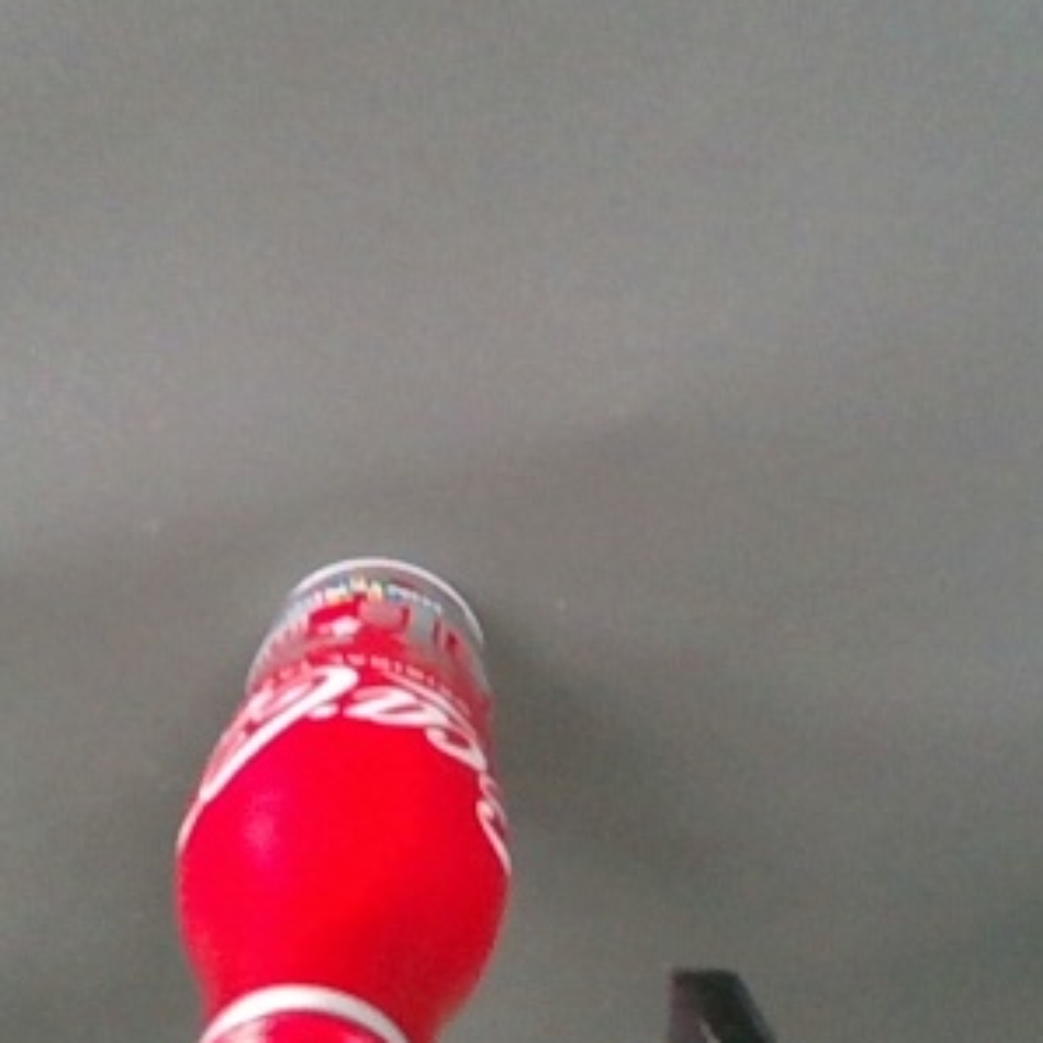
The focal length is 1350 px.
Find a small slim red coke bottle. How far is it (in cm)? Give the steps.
Location: (341, 855)
Endpoints: (183, 934), (491, 948)
Span in pixels = sqrt((491 - 183)**2 + (948 - 934)**2) = 308 px
Real span ~ 4.5 cm
Distance from the camera = focal length * real span / span in pixels = 1350 * 4.5 / 308 = 19.7 cm
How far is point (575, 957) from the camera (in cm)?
34.0
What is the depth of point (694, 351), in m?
0.310
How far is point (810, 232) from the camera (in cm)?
30.4
